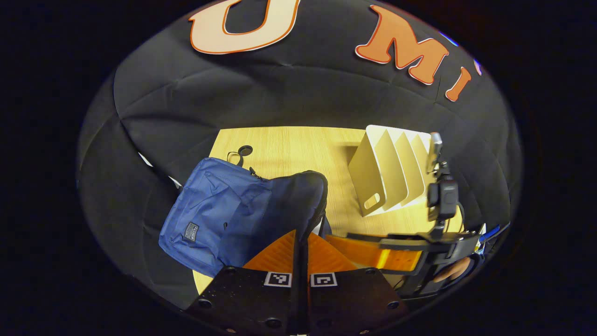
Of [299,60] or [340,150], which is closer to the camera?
[299,60]

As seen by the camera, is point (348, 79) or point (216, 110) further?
point (216, 110)

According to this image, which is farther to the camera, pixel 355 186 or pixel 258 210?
pixel 355 186

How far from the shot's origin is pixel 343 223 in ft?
1.331

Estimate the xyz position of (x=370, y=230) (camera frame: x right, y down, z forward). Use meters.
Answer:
(0.221, 0.205, 0.391)

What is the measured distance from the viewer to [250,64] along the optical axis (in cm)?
29.7

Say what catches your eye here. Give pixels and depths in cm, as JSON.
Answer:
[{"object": "cream bookshelf", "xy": [391, 171], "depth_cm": 39.2}, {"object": "wooden table", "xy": [298, 149], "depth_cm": 55.4}, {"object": "blue schoolbag", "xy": [219, 212], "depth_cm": 29.1}]

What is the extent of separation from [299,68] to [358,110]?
0.290 metres

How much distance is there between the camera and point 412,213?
0.426 meters

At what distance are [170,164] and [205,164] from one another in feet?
1.428

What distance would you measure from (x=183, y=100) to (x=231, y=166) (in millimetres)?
341

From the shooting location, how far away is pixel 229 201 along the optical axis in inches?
12.29

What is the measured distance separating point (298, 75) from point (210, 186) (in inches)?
16.47

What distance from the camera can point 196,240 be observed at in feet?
0.765

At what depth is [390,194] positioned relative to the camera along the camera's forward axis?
397mm

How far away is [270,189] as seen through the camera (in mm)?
355

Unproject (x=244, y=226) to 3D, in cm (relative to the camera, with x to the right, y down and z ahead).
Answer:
(-11.7, 13.4, 29.1)

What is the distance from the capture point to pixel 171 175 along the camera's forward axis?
584mm
